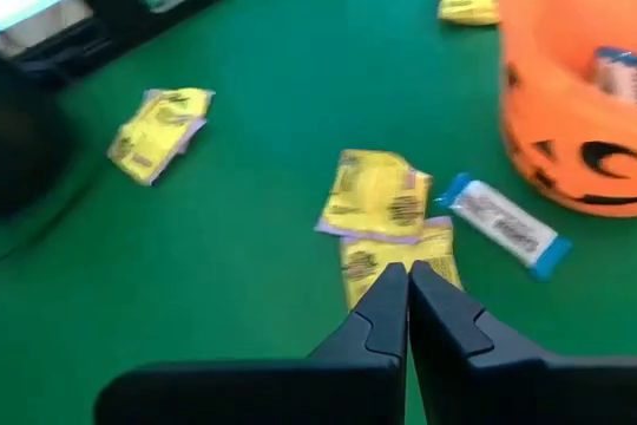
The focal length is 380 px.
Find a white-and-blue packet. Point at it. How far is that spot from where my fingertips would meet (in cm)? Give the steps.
Where the fingertips would meet: at (411, 277), depth ~ 10.9 cm
White-and-blue packet: at (501, 224), depth ~ 27.5 cm
Ahead = object depth - fingertip depth = 27.5 - 10.9 = 16.6 cm
Right of the fingertips ~ 8.2 cm
Down from the fingertips ~ -1.0 cm
Total distance = sqrt(ahead**2 + right**2 + down**2) = sqrt(16.6**2 + 8.2**2 + (-1.0)**2) = 18.5 cm
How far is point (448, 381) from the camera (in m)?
0.066
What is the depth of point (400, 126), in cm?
33.7
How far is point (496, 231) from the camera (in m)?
0.275
